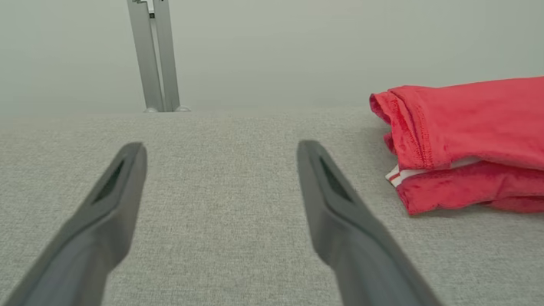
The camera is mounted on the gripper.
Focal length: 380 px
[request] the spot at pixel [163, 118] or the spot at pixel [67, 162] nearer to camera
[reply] spot at pixel [67, 162]
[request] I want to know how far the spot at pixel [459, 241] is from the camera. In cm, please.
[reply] 30.3
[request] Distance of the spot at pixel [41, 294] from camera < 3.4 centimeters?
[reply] no
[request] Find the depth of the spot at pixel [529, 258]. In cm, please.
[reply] 29.4
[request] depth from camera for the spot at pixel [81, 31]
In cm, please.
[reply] 71.2
